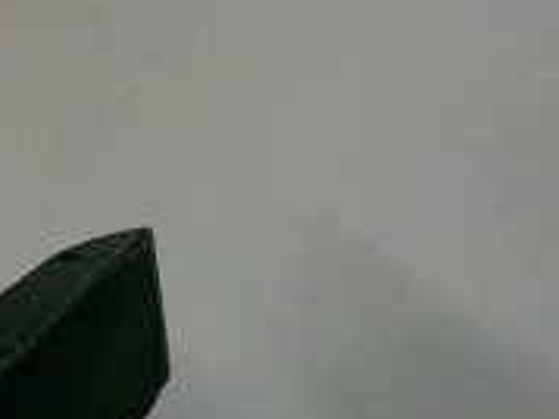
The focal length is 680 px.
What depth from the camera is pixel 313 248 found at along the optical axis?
0.452 ft

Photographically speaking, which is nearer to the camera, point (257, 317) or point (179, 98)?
point (257, 317)

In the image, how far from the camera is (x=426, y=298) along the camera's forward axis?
12.4cm

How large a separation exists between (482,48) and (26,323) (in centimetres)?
11.6

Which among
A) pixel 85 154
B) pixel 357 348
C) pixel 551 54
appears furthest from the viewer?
pixel 85 154

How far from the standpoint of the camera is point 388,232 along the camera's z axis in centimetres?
13.4

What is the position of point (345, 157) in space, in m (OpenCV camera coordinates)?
(0.015, -0.011, 0.147)

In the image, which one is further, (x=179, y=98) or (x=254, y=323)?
(x=179, y=98)

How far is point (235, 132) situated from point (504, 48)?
0.065 metres

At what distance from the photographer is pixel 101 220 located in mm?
161

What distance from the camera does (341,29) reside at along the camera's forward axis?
0.169 meters

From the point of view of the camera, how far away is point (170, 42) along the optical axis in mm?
187

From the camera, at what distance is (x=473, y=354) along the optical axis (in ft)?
0.377

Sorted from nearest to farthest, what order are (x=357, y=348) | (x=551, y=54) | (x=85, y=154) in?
(x=357, y=348) → (x=551, y=54) → (x=85, y=154)

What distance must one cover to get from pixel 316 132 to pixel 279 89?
0.058 ft

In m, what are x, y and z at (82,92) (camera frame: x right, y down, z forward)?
(-0.048, -0.030, 0.187)

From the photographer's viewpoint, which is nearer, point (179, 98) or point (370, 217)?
point (370, 217)

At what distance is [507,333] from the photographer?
0.115m

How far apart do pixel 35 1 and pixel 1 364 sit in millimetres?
172

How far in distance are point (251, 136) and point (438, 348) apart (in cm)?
6.8

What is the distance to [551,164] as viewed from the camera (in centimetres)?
12.9

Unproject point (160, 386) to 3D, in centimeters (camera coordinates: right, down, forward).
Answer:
(-1.5, 2.3, 9.5)

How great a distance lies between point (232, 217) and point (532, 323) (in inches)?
2.62
